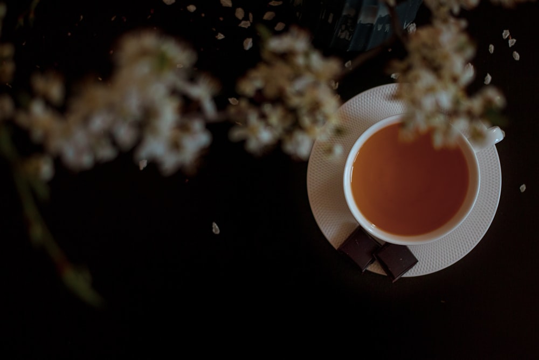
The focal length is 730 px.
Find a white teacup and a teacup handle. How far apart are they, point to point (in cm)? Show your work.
White teacup: pixel (403, 188), depth ≈ 55.5 cm
Teacup handle: pixel (489, 138), depth ≈ 51.4 cm
Gap in the image plane ≈ 6.3 cm
Depth gap = 55.5 - 51.4 = 4.1 cm
Total distance = √(gap in the image plane² + depth gap²) = √(6.3² + 4.1²) = 7.5 cm
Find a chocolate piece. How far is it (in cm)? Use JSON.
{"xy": [359, 248], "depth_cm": 55.8}
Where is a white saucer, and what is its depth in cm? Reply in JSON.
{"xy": [340, 213], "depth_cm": 56.1}
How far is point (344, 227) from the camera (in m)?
0.565
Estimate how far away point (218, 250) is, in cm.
59.3
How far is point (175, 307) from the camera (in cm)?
59.9
